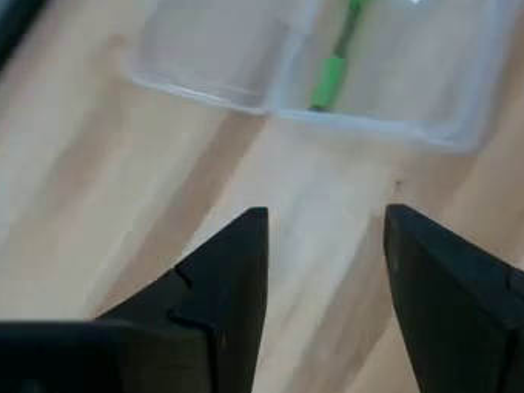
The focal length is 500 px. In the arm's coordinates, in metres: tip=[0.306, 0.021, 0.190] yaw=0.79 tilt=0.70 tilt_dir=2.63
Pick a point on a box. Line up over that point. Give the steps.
Box: pixel (319, 8)
Spot straight below the gripper: (377, 280)
Gap right in the image ≈ -0.027 m
Gap up in the image ≈ 0.184 m
Image right, in the arm's axes = (cos(yaw), sin(yaw)) = (cos(0.79), sin(0.79)) = (0.704, 0.710)
Image up, in the arm's axes = (-sin(yaw), cos(yaw)) = (-0.710, 0.704)
Move = gap right × image right + gap up × image up = -0.027 × (0.704, 0.710) + 0.184 × (-0.710, 0.704) = (-0.150, 0.110) m
Target = tip + move = (0.306, 0.021) + (-0.150, 0.110) = (0.156, 0.131) m
Distance to move = √((-0.150)² + 0.110²) = 0.186 m
Lined up before the move (within 0.02 m)? 0.186 ≥ 0.02, so no
